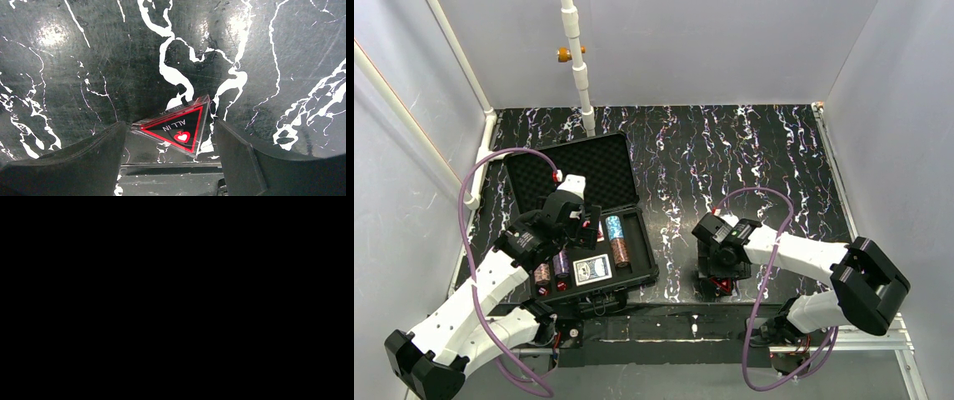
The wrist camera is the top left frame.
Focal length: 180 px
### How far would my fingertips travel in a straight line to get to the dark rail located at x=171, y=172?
The gap is 9.2 centimetres.

